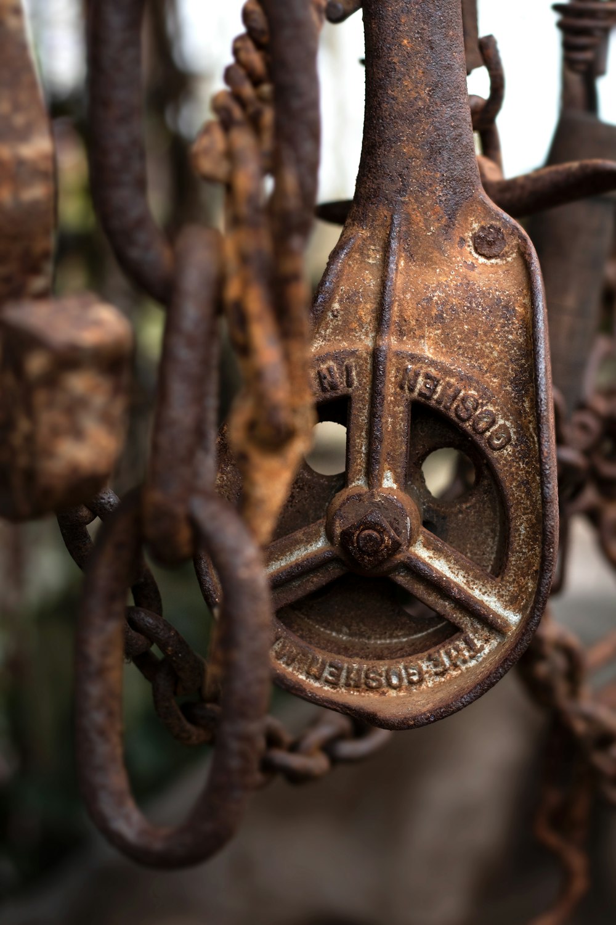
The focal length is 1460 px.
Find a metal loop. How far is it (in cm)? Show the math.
Pixel: (234, 697)
Edge pixels: (162, 864), (195, 501)
Size in pixels = √((195 − 162)² + (864 − 501)²) = 364 px
Real size ≈ 11.0 cm
Depth = focal length × real size ÷ size in pixels = 1460 × 11.0 ÷ 364 = 44.1 cm
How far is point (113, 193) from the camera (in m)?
0.430
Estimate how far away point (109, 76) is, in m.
0.428
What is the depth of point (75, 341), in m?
0.421
